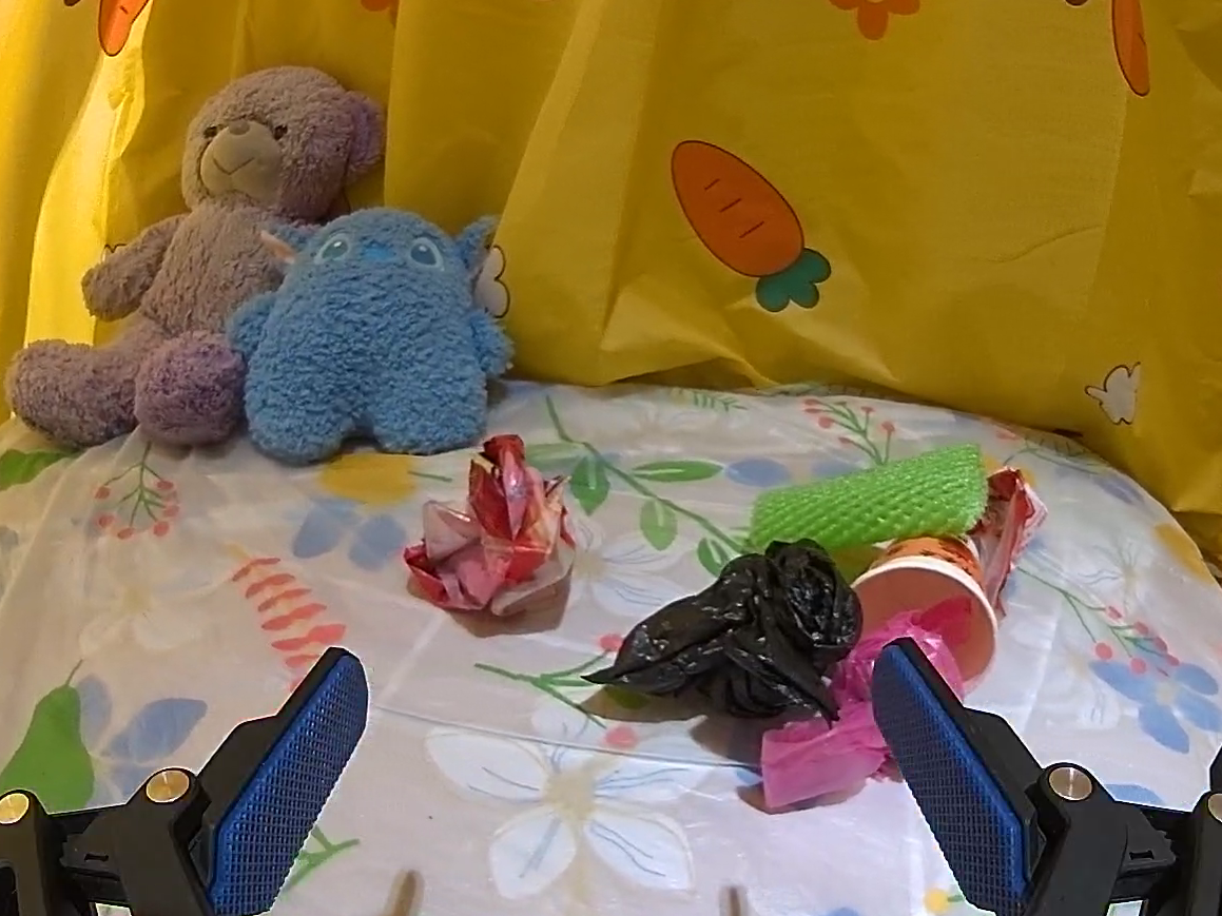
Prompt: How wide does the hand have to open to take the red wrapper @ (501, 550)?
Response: The red wrapper @ (501, 550): about 0.053 m.

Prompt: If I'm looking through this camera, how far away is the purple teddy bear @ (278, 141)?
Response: Somewhere near 0.421 m.

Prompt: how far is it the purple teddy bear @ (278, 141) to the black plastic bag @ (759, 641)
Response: Approximately 0.511 m.

